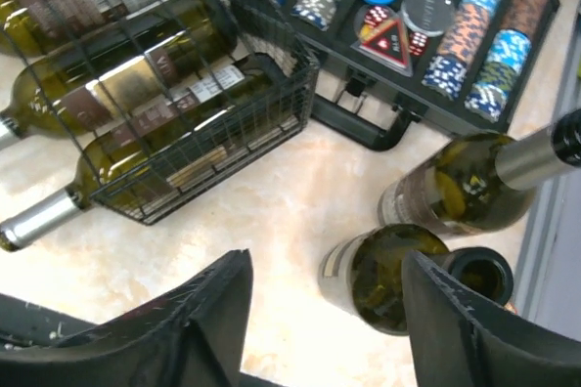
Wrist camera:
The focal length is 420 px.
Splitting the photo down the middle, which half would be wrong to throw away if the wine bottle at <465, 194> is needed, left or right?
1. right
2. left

1

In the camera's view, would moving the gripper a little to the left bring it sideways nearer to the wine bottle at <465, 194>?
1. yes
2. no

2

